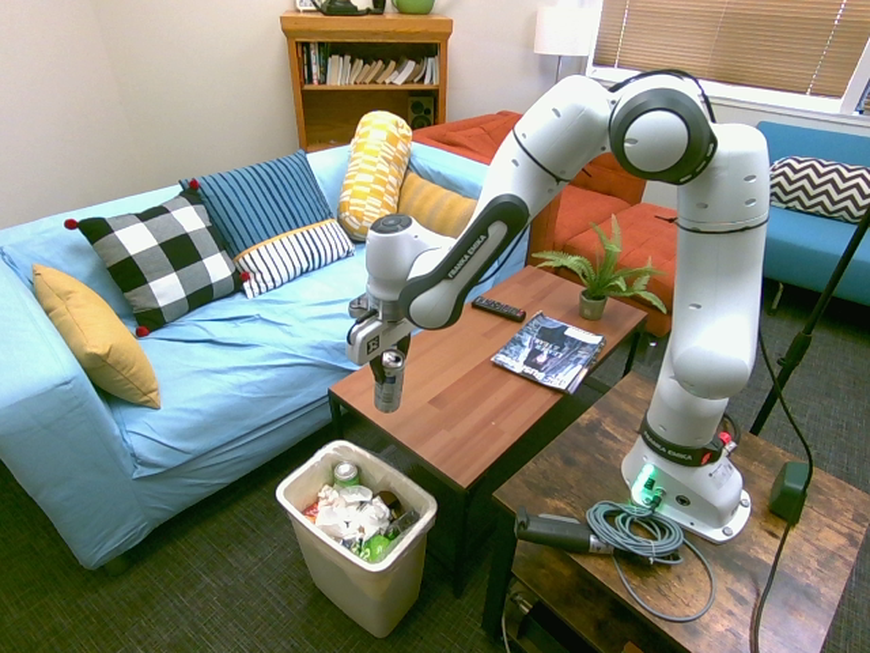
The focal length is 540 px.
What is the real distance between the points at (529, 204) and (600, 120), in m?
0.137
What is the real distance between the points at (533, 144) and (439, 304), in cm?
25.9
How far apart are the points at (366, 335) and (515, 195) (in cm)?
36.2
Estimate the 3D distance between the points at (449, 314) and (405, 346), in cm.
27.1
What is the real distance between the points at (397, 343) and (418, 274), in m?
0.269
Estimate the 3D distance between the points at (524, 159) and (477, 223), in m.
0.104
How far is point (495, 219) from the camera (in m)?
0.750
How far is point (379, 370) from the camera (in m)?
1.054
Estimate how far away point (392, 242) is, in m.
0.866
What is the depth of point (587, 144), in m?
0.710
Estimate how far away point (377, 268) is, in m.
0.898
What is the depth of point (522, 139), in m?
0.730
